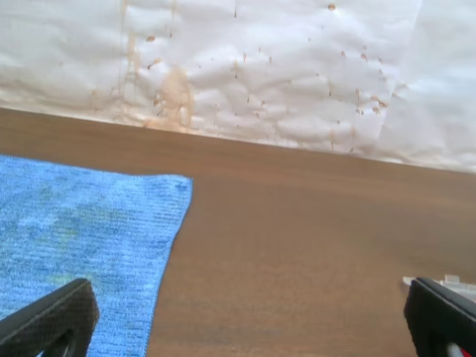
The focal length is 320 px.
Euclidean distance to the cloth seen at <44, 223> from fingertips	336 mm
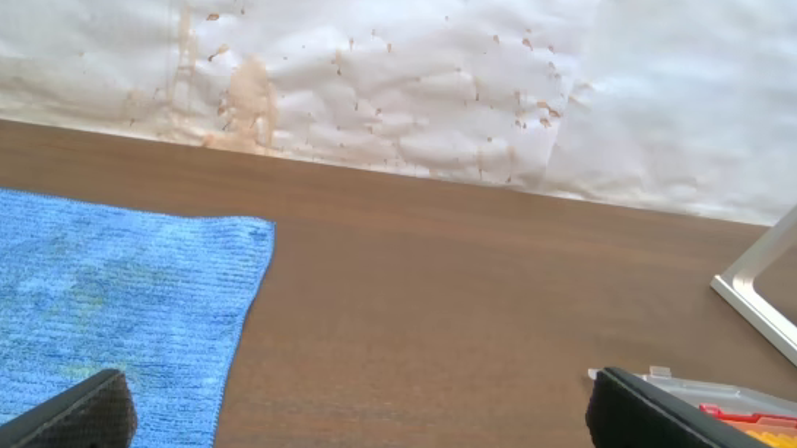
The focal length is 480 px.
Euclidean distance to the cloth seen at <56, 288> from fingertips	336 mm
